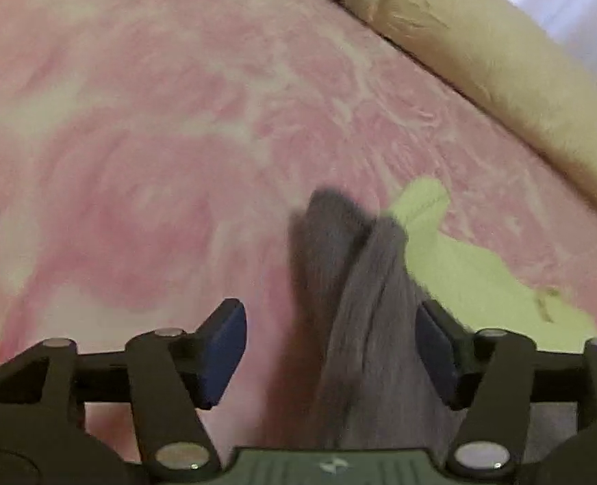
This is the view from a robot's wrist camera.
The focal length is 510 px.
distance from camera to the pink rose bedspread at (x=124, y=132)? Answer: 25.7 centimetres
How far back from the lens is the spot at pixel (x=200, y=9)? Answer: 39.1 centimetres
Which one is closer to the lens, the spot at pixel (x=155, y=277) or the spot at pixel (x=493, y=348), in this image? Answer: The spot at pixel (x=493, y=348)
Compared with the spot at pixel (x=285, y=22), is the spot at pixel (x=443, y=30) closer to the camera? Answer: Nope
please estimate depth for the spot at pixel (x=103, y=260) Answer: 20.6 centimetres
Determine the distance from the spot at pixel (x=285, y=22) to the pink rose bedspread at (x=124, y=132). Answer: 27.7 centimetres
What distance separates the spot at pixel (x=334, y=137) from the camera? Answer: 38.8 centimetres
